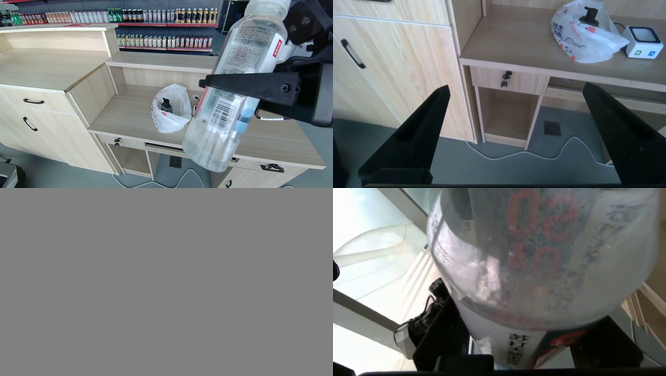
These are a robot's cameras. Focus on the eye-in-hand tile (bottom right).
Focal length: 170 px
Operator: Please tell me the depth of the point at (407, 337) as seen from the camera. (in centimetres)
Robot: It's about 58.7cm away.
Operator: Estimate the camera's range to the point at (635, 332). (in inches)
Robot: Close to 37.0in.
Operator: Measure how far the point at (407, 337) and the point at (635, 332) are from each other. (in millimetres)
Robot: roughly 1137mm
